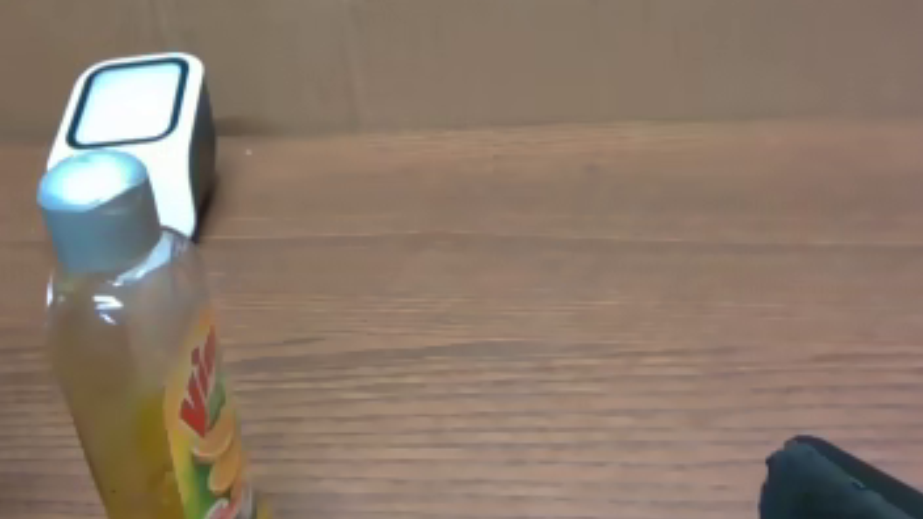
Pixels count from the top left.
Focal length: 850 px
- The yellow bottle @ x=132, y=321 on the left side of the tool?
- yep
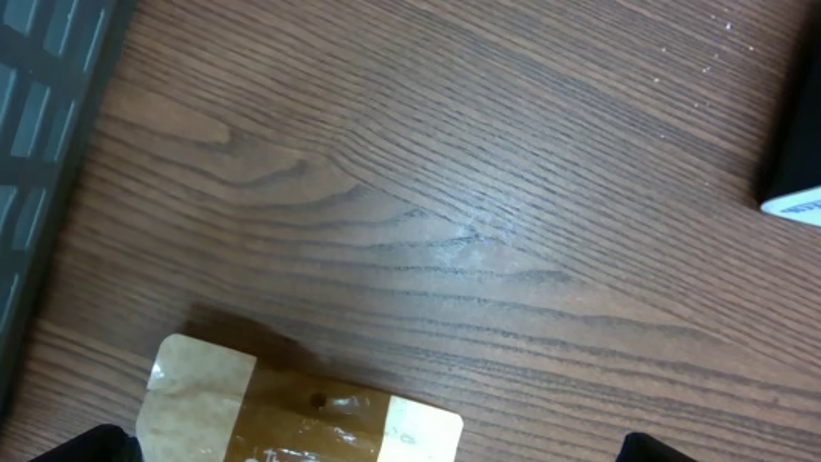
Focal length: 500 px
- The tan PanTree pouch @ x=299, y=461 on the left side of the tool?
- yep
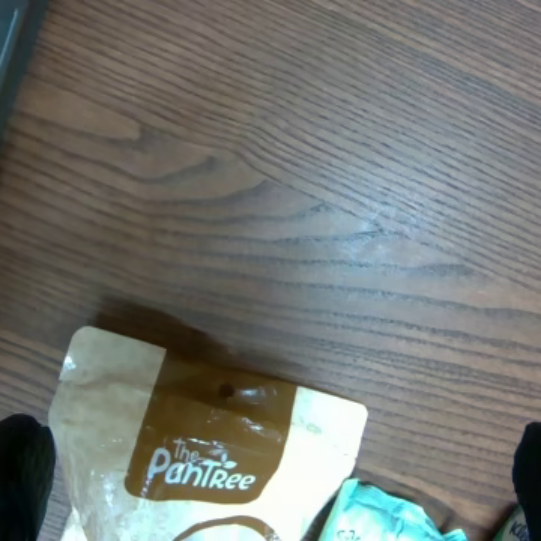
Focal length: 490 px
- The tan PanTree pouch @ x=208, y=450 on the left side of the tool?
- yep
